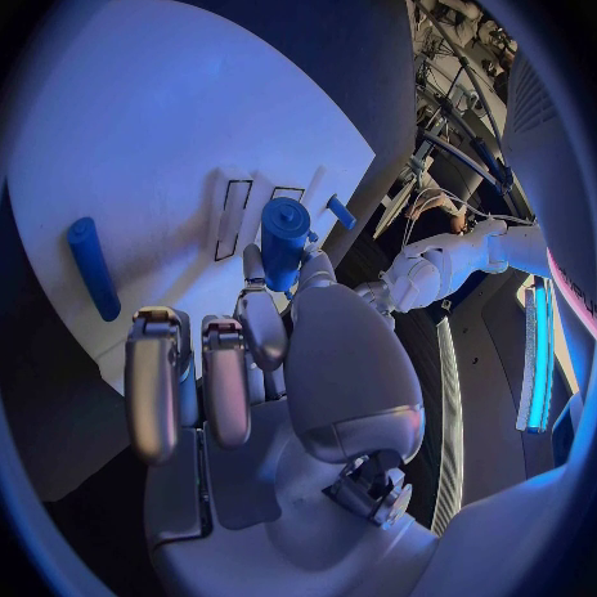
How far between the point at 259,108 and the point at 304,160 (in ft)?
0.223

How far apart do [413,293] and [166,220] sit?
35.2 centimetres

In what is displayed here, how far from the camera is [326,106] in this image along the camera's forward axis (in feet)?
0.358

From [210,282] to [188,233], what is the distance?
2.36 inches

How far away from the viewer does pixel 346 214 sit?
212mm

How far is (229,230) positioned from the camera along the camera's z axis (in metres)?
0.114

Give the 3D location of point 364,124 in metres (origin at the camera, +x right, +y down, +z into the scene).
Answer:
(0.085, -0.174, 0.165)

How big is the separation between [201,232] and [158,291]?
0.050m

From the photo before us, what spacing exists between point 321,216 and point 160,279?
21.2cm

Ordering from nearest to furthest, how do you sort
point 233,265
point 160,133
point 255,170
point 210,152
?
point 160,133
point 210,152
point 255,170
point 233,265

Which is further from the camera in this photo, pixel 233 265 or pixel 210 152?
pixel 233 265

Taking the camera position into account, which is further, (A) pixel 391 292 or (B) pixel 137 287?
(A) pixel 391 292

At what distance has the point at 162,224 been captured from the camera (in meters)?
0.079

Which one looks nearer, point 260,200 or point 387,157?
point 260,200

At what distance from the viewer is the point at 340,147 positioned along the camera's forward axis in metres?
0.163

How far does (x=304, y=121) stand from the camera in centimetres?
10.7

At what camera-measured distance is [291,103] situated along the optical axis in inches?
3.48

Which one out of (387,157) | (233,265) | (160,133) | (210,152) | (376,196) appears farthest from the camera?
(376,196)

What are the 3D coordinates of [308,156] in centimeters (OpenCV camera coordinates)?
(1.0, -10.4, 13.9)

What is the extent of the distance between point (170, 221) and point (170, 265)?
0.030m

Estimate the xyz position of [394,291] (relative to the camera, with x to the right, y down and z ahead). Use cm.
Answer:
(18.6, -1.1, 30.8)

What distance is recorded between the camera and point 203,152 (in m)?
0.072

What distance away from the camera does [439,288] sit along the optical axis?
0.943ft
